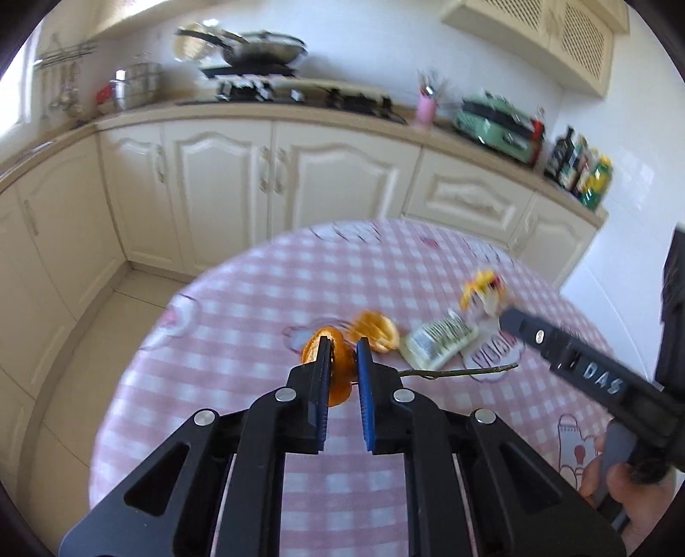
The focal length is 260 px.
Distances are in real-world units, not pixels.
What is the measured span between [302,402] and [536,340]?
5.55 inches

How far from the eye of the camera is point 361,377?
0.09 metres

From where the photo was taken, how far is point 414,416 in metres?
0.07

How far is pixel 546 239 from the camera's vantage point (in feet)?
2.45

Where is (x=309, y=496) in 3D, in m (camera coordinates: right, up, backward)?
(-0.018, -0.120, -0.109)

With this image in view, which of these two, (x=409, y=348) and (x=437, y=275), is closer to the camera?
(x=409, y=348)

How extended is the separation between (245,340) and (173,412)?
0.07 metres

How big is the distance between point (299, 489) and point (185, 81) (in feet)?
5.27

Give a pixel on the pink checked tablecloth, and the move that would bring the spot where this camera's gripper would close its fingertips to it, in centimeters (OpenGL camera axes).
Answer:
[256, 300], offset (-6.9, 1.8, -7.7)

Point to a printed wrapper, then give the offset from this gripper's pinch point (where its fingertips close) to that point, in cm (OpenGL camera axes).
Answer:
(441,342), offset (8.1, -1.7, -7.1)

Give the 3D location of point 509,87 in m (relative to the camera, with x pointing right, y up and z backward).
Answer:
(0.801, 0.920, -0.825)

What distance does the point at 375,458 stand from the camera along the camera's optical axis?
5.22 inches

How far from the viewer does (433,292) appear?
254 millimetres

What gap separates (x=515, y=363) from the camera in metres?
0.20

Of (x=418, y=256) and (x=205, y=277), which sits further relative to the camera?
(x=418, y=256)

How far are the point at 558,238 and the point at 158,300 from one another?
1.67 m

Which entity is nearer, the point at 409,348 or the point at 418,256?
the point at 409,348

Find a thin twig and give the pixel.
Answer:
[462, 373]

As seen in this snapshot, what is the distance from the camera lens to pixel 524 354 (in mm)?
210

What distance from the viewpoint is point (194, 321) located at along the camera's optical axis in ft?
0.59
